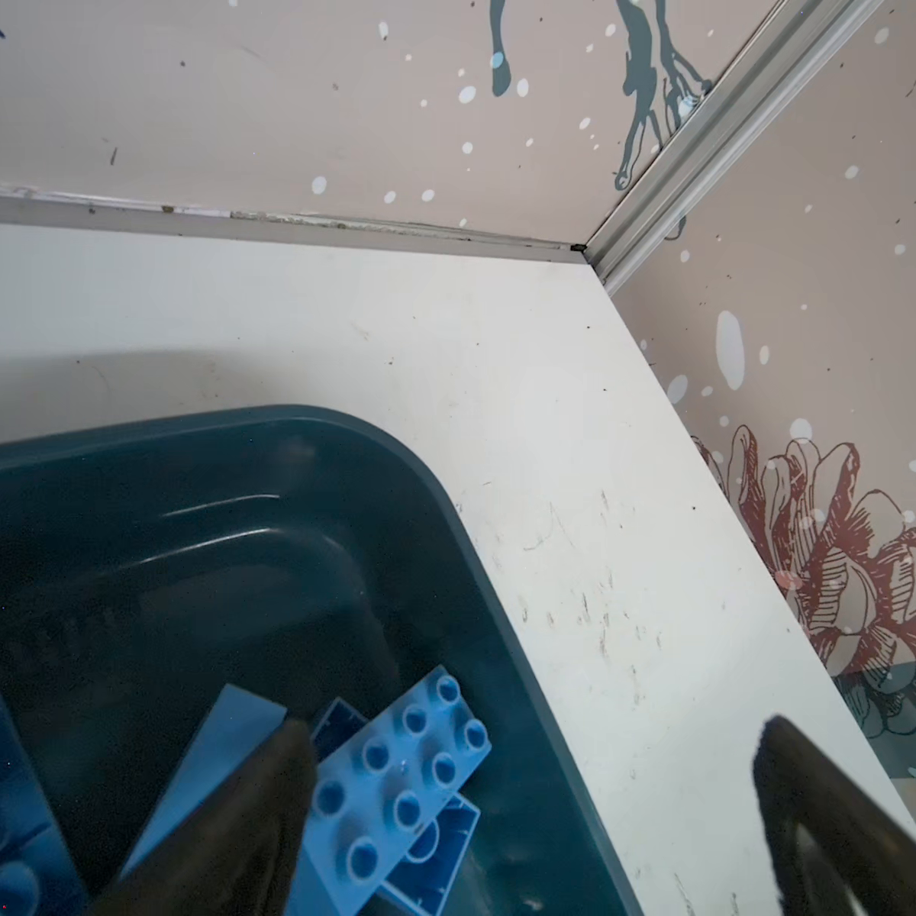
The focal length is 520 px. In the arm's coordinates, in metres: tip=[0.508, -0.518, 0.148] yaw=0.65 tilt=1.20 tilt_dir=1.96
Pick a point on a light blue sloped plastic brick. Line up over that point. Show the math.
Light blue sloped plastic brick: at (394, 774)
Spot straight below the gripper: (376, 789)
Gap right in the image ≈ 0.005 m
Gap up in the image ≈ 0.004 m
Image right, in the arm's axes = (cos(yaw), sin(yaw)) = (cos(0.65), sin(0.65)) = (0.796, 0.605)
Image up, in the arm's axes = (-sin(yaw), cos(yaw)) = (-0.605, 0.796)
Move = gap right · image right + gap up · image up = 0.005 · (0.796, 0.605) + 0.004 · (-0.605, 0.796) = (0.002, 0.006) m
New position = tip + move = (0.508, -0.518) + (0.002, 0.006) = (0.510, -0.512) m
Distance to move = √(0.002² + 0.006²) = 0.006 m
Already lined up (within 0.02 m)? 0.006 < 0.02, so yes
